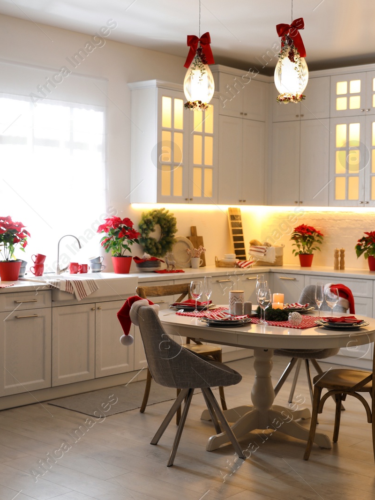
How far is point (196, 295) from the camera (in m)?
4.148
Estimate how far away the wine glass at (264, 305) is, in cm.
396.1
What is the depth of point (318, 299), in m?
4.859
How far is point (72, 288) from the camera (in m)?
5.004
